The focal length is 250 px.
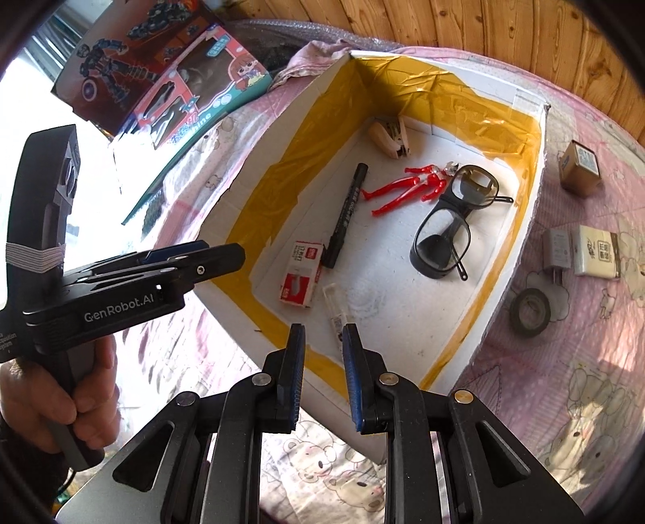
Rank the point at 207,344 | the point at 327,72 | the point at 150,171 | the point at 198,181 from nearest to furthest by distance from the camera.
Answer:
the point at 327,72 < the point at 207,344 < the point at 198,181 < the point at 150,171

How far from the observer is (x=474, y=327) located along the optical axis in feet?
0.36

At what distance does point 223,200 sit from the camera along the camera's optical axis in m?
0.21

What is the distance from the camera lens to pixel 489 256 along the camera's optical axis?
212 millimetres

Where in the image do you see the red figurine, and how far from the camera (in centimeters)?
(433, 181), 24.2 centimeters

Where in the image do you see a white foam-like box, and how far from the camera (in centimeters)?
(396, 296), 24.1 centimeters

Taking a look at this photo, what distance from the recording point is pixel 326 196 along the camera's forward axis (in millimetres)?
302

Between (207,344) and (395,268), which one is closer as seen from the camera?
(395,268)

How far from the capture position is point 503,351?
183mm

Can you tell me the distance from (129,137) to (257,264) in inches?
23.04

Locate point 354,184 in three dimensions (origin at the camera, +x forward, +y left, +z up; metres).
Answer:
(0.278, -0.041, 0.097)

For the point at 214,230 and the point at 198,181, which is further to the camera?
the point at 198,181

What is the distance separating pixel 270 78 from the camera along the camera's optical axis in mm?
365

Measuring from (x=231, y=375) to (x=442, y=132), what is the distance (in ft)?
1.36

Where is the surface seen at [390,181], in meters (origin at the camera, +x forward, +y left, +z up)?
(0.274, -0.084, 0.102)

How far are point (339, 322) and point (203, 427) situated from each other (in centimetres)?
19.3

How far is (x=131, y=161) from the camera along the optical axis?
45.4 cm

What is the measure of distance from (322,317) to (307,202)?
0.460 feet

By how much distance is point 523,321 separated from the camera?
181mm
